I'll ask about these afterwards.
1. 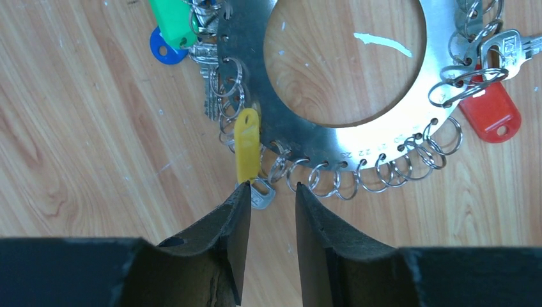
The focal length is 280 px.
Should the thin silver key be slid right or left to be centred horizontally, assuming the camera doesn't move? Left
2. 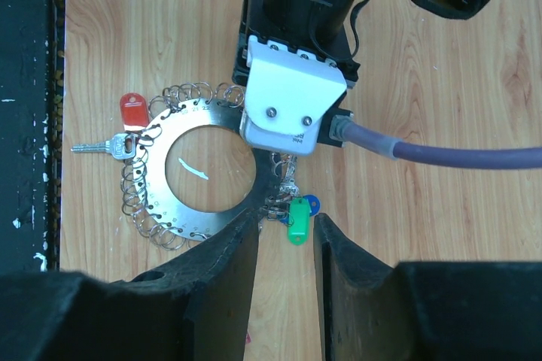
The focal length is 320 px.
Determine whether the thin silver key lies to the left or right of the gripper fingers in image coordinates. Left
